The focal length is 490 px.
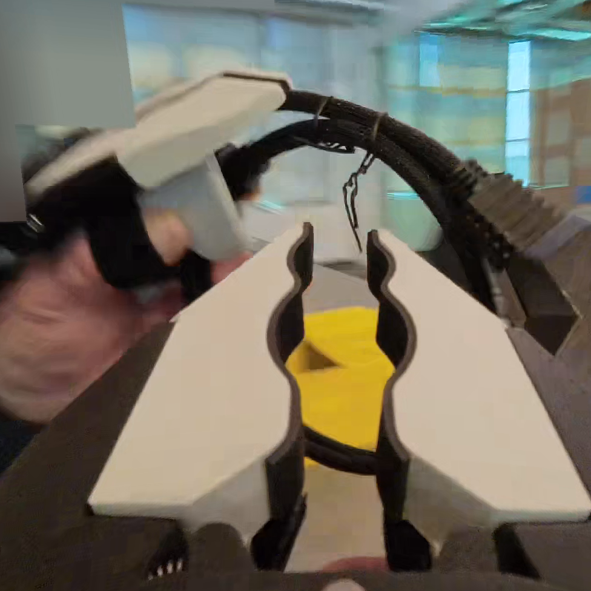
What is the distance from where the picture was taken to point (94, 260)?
18.1 cm

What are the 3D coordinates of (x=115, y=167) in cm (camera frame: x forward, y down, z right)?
(16.0, -4.1, -5.6)

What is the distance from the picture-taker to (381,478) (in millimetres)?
79

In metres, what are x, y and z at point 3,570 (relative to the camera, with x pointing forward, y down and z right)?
(0.061, 0.031, -0.033)

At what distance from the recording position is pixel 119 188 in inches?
6.56

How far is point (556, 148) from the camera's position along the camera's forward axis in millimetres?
3700

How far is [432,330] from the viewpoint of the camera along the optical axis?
0.09m

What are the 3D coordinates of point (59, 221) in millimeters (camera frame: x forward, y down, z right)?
(172, -26, -78)

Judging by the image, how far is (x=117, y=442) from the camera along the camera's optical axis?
0.07m

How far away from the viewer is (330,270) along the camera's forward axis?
1.65 meters

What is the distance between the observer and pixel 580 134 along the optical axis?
346.8 cm

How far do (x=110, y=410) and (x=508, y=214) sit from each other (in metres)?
0.11

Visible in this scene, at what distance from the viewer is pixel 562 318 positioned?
0.371ft
